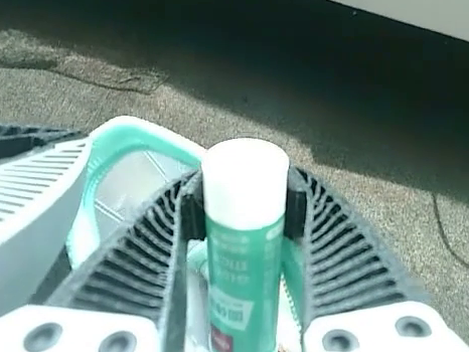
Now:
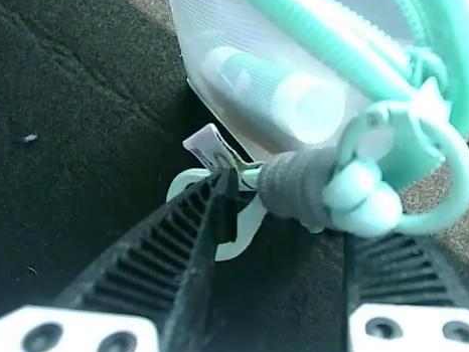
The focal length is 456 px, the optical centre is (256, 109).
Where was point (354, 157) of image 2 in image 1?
out of view
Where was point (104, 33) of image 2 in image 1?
hidden
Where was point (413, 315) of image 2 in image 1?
on the gripper
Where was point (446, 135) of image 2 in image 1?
moved
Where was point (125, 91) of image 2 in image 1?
hidden
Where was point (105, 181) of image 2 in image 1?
out of view
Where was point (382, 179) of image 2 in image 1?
moved
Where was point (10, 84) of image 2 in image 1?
hidden
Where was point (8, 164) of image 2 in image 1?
out of view
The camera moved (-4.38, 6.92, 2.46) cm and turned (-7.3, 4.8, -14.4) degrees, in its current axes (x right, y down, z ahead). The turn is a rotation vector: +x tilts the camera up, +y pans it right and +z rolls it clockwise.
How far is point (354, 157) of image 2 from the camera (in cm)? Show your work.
Match in image 1: out of view, so can't triangulate
Depth by eye ≈ 9.7 cm
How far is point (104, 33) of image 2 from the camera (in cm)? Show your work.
Match in image 1: hidden, so can't triangulate
Depth by eye ≈ 28.0 cm
